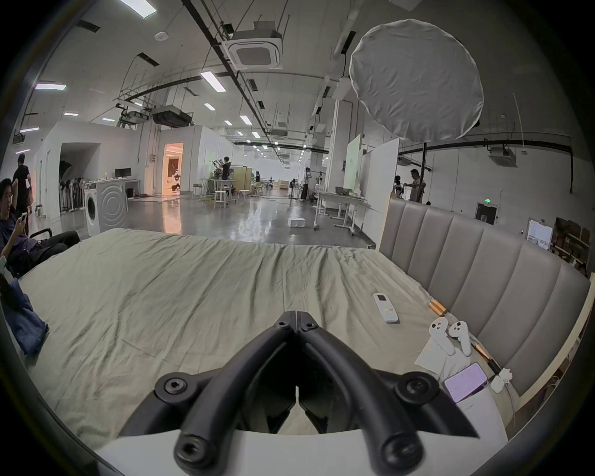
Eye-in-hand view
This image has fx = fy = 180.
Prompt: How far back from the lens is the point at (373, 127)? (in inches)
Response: I'd estimate 214.9in.

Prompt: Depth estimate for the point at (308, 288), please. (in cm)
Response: I'd estimate 60.0cm.

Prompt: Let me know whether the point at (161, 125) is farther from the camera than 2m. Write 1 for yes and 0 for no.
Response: 1

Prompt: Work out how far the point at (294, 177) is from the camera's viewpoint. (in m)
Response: I'd estimate 7.174m.

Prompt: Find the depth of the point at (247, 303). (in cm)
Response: It's 48.1cm away.

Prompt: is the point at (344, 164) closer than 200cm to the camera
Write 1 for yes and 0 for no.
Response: 0

